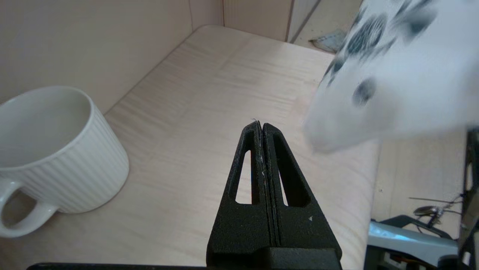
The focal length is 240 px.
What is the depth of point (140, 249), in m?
0.222
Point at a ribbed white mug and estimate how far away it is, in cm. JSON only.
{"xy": [64, 158], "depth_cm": 18.8}
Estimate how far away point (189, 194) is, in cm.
25.9
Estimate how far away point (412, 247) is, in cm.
69.8
